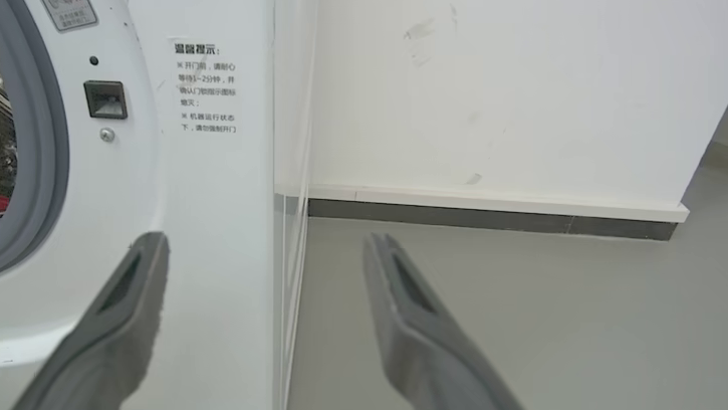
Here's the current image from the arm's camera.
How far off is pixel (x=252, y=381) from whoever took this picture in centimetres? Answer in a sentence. Looking through the camera, pixel (x=252, y=381) is about 37.6 centimetres away.
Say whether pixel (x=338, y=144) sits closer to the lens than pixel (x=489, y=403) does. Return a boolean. False
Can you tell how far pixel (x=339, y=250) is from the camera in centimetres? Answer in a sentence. In camera coordinates, pixel (x=339, y=250) has a depth of 92.9 centimetres.
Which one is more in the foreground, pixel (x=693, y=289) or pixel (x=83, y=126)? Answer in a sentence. Looking at pixel (x=693, y=289) and pixel (x=83, y=126), the camera sits closer to pixel (x=83, y=126).
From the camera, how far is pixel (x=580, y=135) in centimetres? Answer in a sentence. The z-distance from the camera to pixel (x=580, y=135) is 91.9 centimetres.
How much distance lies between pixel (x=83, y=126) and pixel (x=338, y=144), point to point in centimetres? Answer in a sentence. The segment joining pixel (x=83, y=126) and pixel (x=338, y=144) has a length of 66.6 centimetres.
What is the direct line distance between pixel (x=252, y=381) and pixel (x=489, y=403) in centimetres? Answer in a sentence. In the real scene, pixel (x=252, y=381) and pixel (x=489, y=403) are separated by 33.5 centimetres, point to point.
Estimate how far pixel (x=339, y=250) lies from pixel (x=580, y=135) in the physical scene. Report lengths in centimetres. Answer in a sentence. In the real scene, pixel (x=580, y=135) and pixel (x=339, y=250) are separated by 44.6 centimetres, point to point.
